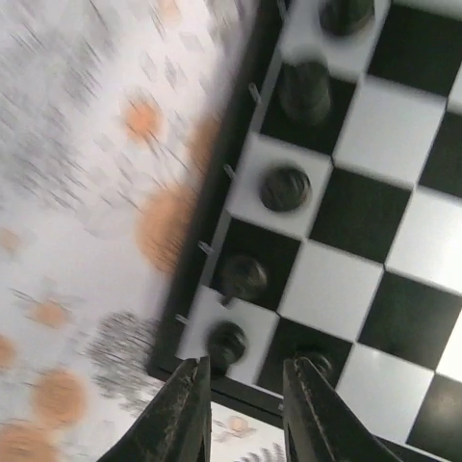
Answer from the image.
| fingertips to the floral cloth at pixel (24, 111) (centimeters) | 16.9 |
